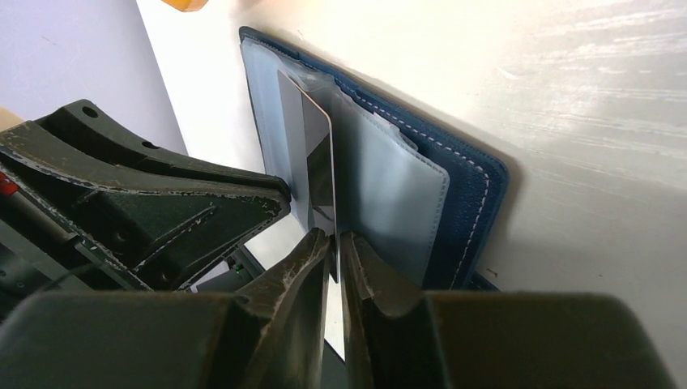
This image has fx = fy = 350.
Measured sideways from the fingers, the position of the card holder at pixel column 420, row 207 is 0.028 metres right.
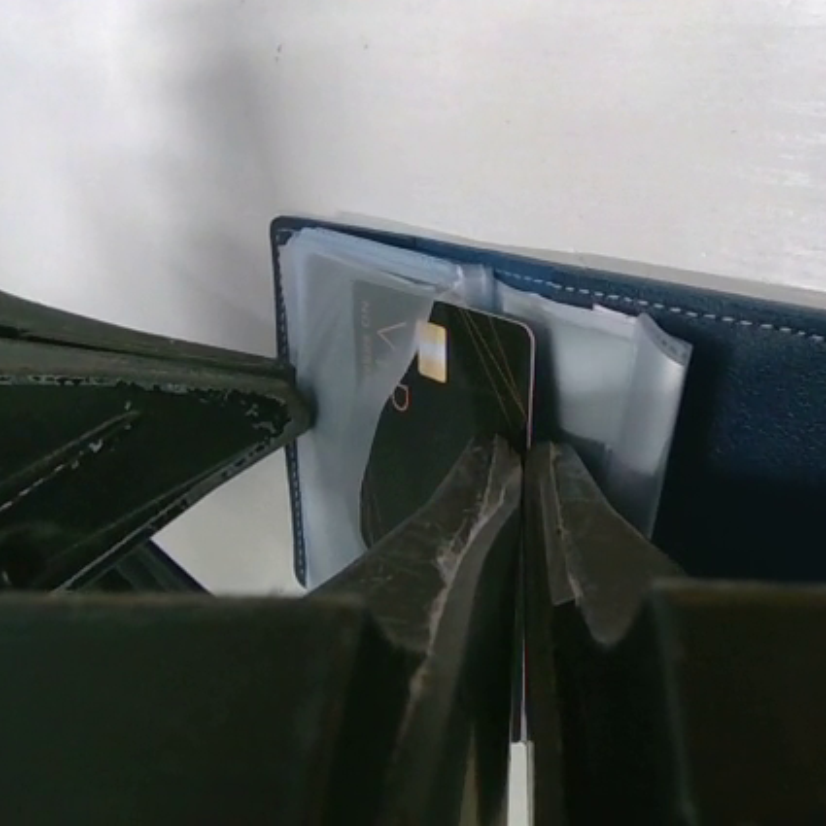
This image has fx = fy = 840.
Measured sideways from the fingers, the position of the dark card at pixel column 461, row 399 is 0.012 metres left.
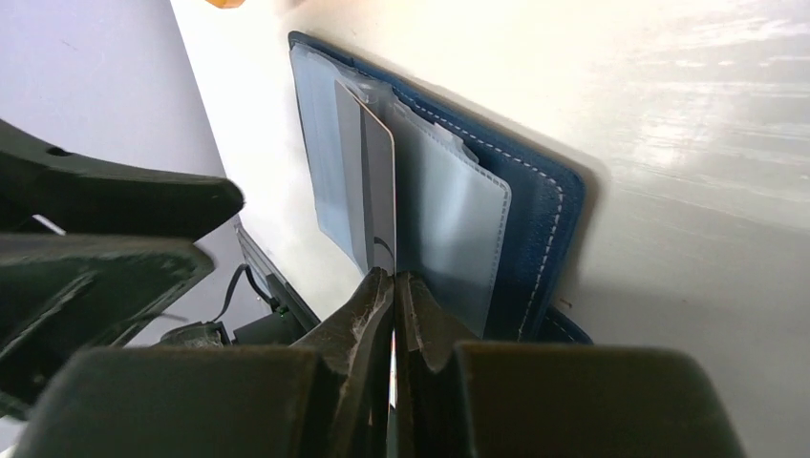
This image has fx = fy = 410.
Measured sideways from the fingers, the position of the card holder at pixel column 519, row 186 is 0.031 metres right.
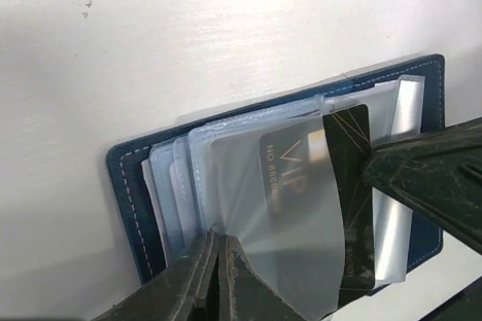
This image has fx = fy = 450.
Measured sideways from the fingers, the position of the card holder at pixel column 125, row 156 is 0.028 metres left.
